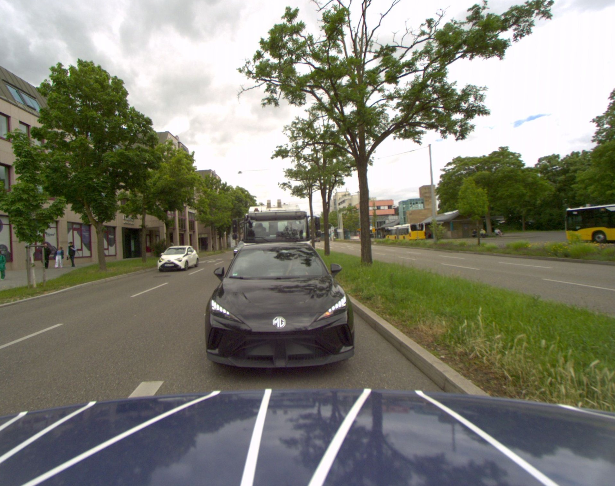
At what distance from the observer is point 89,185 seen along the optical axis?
1348cm

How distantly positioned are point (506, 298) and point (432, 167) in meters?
29.0

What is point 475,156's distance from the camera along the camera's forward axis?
47358 mm

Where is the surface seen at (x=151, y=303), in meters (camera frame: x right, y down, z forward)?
(-4.51, 1.74, 7.88)

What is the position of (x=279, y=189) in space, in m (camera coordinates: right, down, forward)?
(-2.27, -4.01, 21.72)

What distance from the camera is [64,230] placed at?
20612 millimetres

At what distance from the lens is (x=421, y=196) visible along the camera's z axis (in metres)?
71.8

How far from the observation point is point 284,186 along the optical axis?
21.5 metres

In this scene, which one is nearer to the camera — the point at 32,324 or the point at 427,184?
the point at 32,324

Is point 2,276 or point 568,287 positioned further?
point 2,276

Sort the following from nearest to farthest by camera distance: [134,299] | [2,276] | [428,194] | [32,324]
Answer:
[32,324]
[134,299]
[2,276]
[428,194]

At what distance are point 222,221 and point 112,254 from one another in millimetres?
14115

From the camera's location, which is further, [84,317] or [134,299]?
[134,299]

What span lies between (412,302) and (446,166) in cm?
4878

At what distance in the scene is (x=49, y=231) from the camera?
1053 cm

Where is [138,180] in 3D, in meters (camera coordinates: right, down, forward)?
(-9.99, -3.67, 15.96)

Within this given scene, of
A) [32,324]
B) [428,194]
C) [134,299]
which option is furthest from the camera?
[428,194]

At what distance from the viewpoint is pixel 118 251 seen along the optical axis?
27.8m

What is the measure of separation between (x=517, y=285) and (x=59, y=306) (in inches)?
544

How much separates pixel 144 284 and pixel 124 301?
3.95 m

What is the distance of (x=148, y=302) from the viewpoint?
7.99 meters

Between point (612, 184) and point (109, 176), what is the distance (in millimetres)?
38413

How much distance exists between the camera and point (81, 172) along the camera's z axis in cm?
1421
